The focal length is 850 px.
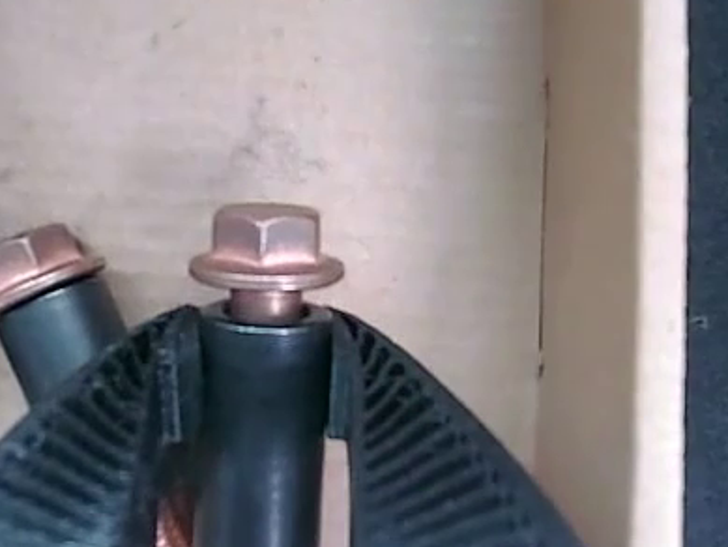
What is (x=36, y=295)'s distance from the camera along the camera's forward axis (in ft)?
0.450

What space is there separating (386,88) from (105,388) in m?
0.076

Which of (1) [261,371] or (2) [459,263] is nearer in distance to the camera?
(1) [261,371]

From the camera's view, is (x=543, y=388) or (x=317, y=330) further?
(x=543, y=388)

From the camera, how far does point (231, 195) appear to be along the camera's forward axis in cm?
15.3

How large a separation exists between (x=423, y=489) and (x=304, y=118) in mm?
77

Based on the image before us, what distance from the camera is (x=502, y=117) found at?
0.503ft

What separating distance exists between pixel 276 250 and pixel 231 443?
0.093 ft

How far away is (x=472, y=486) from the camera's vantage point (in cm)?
9.9

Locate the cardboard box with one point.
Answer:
(341, 10)

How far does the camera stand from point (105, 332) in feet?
0.462

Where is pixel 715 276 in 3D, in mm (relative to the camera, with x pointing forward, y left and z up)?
(157, -61, 0)

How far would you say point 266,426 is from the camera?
0.122m

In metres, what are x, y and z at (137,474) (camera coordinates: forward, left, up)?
(0.098, 0.026, -0.023)

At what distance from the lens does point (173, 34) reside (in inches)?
5.99

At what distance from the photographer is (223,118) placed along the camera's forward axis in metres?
0.152

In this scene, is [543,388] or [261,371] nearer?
[261,371]

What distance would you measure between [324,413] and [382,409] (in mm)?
19
